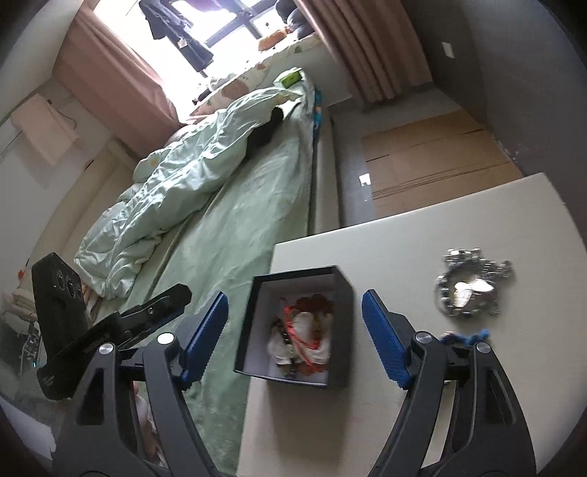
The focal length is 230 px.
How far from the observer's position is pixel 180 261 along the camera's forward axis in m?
0.521

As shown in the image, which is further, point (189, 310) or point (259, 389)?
point (189, 310)

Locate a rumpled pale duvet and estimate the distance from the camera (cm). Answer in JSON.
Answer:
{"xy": [176, 190], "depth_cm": 62.7}

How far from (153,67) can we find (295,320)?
86.06 inches

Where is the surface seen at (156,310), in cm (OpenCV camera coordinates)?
(-10.2, 5.5, 13.8)

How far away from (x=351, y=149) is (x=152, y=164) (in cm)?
124.8

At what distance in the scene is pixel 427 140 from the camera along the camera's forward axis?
0.909 meters

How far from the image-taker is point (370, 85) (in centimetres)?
116.8

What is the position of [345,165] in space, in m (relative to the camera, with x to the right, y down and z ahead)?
(0.270, -0.369, 1.131)

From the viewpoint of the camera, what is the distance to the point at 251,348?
224 mm

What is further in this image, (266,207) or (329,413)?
(266,207)

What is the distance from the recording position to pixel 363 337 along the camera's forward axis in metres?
0.211

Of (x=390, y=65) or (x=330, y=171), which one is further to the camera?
(x=390, y=65)

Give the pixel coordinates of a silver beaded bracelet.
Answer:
(469, 294)

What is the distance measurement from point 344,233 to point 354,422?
23.8 centimetres

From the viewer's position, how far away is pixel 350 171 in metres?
1.083

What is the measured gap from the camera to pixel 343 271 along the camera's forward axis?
27.3 cm

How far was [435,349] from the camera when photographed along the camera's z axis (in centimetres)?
6.4

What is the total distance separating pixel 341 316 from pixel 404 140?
1.115 meters
